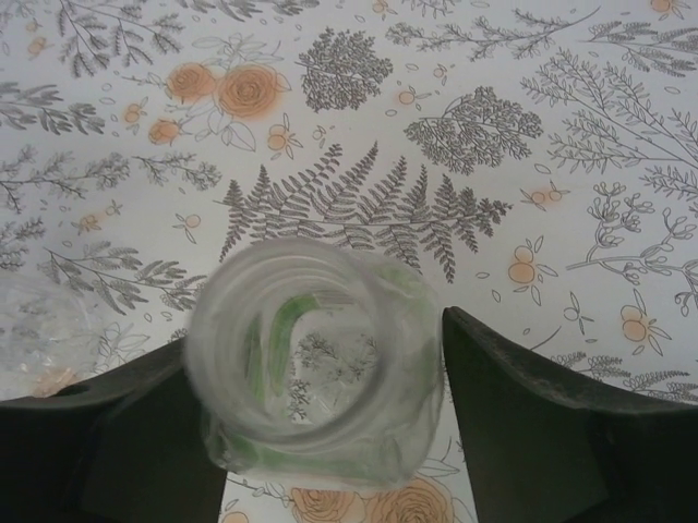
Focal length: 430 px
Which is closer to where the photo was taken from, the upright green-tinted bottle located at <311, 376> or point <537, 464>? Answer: point <537, 464>
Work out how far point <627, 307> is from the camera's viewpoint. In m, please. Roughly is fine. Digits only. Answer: 0.21
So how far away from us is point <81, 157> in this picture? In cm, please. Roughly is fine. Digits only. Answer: 26
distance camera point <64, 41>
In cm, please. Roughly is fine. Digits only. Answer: 29
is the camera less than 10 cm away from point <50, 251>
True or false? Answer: False.
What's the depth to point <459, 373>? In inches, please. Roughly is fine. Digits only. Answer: 5
